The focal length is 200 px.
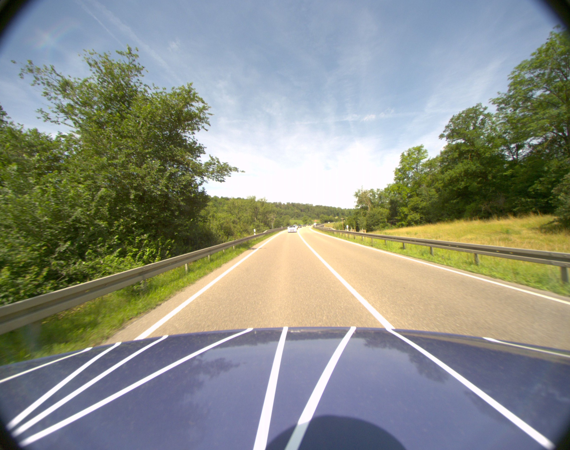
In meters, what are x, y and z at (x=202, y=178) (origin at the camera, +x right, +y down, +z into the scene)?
(-5.05, -2.91, 12.10)

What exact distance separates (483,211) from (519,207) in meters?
5.23

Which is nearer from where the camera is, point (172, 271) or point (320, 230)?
point (172, 271)

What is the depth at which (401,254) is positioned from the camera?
981cm

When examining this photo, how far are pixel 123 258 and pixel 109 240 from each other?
80cm

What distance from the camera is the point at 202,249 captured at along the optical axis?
48.5ft

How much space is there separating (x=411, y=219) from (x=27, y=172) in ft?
188

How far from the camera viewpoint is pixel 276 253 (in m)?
11.8

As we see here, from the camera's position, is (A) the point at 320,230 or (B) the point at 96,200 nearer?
(B) the point at 96,200

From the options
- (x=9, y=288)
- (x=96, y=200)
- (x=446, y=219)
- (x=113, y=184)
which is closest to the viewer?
(x=9, y=288)

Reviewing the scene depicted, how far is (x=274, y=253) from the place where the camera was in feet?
38.9

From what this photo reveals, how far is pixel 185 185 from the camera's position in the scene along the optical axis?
9477 mm

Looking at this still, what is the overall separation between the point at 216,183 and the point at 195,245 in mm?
5703

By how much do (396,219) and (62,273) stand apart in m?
72.0

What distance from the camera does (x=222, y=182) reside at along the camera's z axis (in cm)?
1164

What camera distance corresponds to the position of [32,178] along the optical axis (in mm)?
7428

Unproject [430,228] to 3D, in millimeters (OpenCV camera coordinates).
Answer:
(25541, 255, 35343)

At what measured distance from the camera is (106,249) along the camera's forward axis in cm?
698

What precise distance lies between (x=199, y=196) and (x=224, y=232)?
11312mm

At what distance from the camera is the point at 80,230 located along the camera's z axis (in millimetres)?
6727

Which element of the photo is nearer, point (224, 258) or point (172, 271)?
point (172, 271)

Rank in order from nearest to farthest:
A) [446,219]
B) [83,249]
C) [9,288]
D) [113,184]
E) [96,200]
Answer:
[9,288] < [83,249] < [113,184] < [96,200] < [446,219]

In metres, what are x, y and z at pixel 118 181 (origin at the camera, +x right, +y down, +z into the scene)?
(-6.81, -1.84, 8.12)
